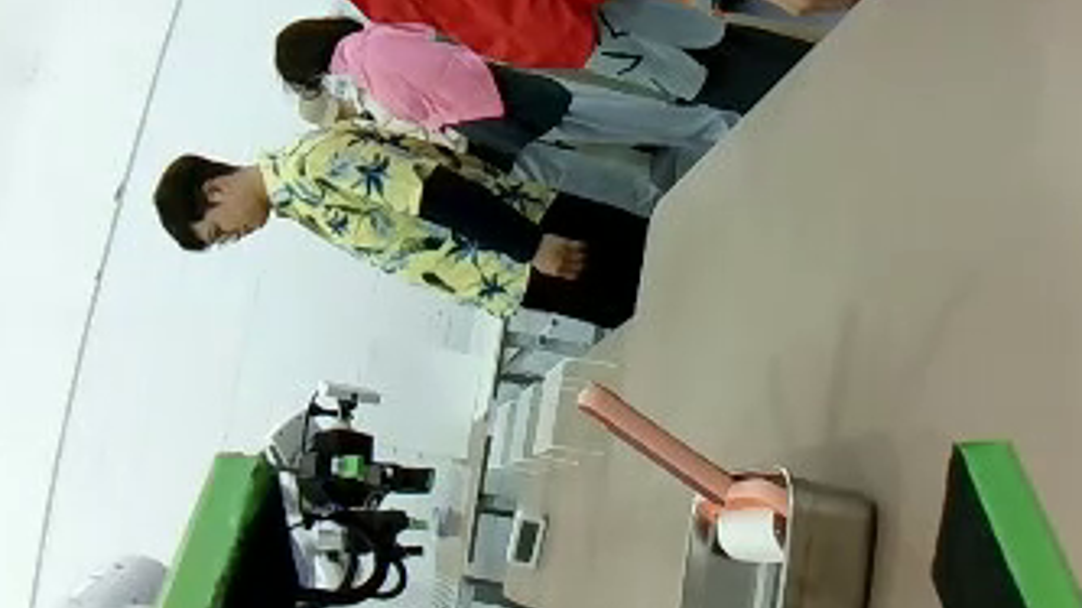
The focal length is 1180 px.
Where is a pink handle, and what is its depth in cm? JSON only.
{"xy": [690, 469], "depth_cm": 67.8}
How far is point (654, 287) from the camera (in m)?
1.26
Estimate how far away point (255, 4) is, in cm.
469.5
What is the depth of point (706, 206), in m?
1.14
